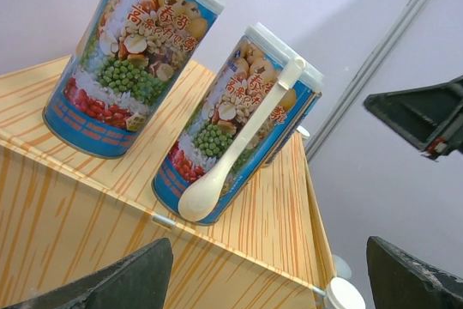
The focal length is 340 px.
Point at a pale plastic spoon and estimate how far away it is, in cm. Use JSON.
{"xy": [242, 142], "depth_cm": 22.7}
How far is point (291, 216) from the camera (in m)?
0.368
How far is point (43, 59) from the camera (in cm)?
51.6
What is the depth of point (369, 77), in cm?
95.6
